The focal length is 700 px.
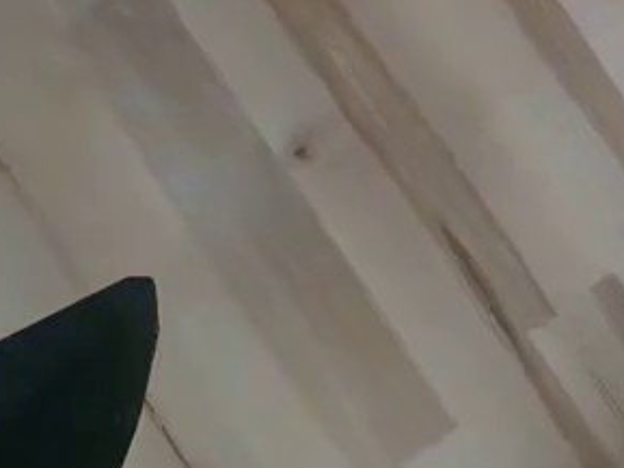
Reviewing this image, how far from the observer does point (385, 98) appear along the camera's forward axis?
0.900ft

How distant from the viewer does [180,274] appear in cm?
27.6

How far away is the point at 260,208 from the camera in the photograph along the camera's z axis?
276 mm

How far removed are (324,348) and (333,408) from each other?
0.078 ft

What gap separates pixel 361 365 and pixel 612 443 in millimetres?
106

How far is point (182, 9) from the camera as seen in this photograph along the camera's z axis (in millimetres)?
273

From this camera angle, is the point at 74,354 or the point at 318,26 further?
the point at 318,26

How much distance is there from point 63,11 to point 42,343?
225 mm

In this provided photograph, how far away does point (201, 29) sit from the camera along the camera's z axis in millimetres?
273

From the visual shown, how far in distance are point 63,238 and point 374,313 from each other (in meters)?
0.123

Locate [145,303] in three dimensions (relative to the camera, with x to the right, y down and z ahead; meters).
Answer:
(-0.024, 0.010, 0.104)

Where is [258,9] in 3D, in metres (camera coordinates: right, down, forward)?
(-0.021, -0.088, 0.273)

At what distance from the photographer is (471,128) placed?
27.5cm

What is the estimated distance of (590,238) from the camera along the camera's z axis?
0.907ft

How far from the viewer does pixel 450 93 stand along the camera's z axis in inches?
10.80

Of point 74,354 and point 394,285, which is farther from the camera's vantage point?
point 394,285

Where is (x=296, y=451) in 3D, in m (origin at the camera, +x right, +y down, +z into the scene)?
(-0.006, 0.084, 0.278)

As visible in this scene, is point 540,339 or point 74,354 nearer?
point 74,354

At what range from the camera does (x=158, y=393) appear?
0.277 metres

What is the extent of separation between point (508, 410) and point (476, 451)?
0.021 m

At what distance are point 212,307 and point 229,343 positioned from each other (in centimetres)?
1.6
